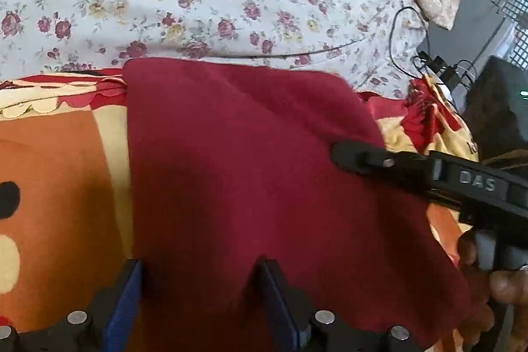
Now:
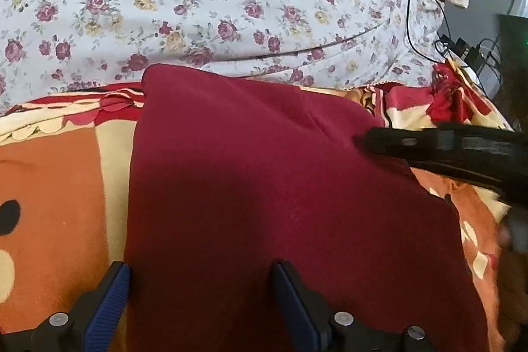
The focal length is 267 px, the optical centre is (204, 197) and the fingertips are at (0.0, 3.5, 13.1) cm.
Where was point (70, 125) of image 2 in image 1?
[65, 107]
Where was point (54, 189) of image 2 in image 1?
[55, 172]
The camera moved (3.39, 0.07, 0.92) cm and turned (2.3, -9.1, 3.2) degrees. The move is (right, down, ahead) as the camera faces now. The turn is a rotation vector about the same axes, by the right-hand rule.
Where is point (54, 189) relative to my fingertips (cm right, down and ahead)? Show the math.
Same point in image 1: (55, 172)
Lens distortion: noticeable, but triangulation still works here
With the camera's turn undone = (55, 172) rotated by (-2.3, 9.1, -3.2) degrees = (106, 191)
Parallax in x = 106 - 54 = 52 px
Pixels from centre = 106 - 204 = -98 px
Depth = (focal length * move right - pixels from centre * move ahead) / parallax = (267 * 3.39 - (-98) * 0.92) / 52 = (905.13 - (-90.16)) / 52 = 995.29 / 52 = 19.1 cm
Right of the camera ~ -12.0 cm
Down from the camera ~ -0.6 cm
Offset = (right, down, depth) - fingertips = (-12.0, -0.6, 19.1) - (0.0, 3.5, 13.1) = (-12.0, -4.1, 6.0) cm
Would closing now pinch that exact spot? no
